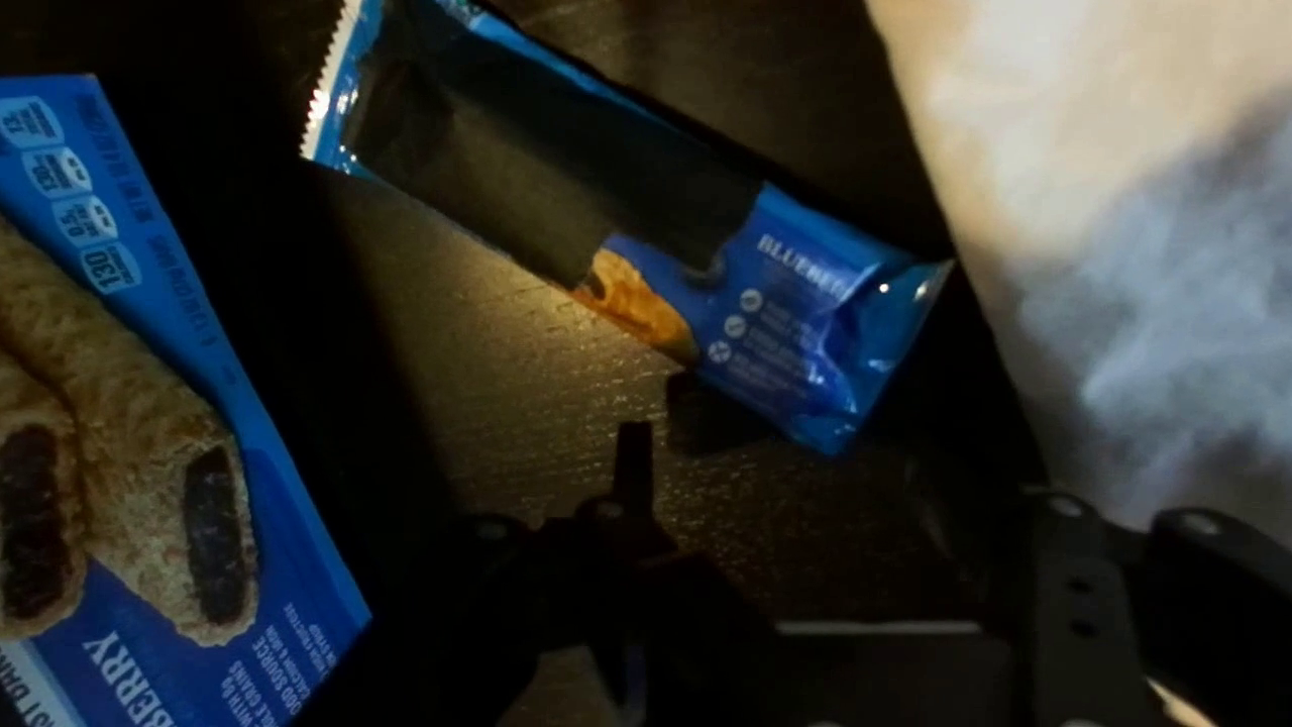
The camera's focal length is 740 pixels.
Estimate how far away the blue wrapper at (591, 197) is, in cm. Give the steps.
Physical size: about 13.0 cm
Opposite edges: (329, 55), (897, 364)
Size in pixels = sqrt((897 - 329)^2 + (364 - 55)^2) = 647 px
Distance = focal length * physical size / size in pixels = 740 * 13.0 / 647 = 14.9 cm
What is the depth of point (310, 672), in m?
0.206
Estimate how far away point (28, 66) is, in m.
0.187
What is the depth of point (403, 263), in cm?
18.4
